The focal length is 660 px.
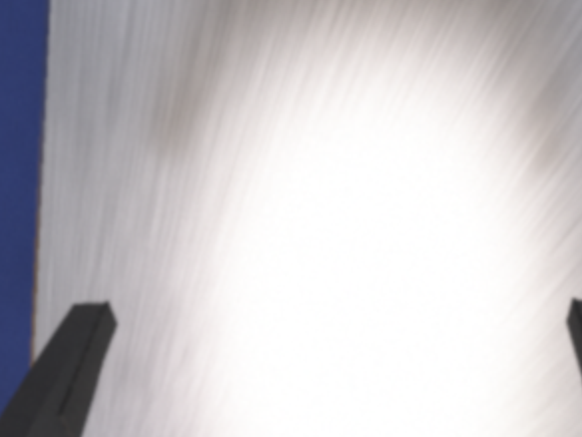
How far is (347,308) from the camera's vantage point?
0.20 meters

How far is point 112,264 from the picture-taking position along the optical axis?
20.4 centimetres

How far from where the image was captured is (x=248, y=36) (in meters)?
0.14

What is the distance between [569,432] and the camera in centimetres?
24.2

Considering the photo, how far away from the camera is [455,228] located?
0.18 meters

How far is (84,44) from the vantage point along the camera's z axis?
15.1cm
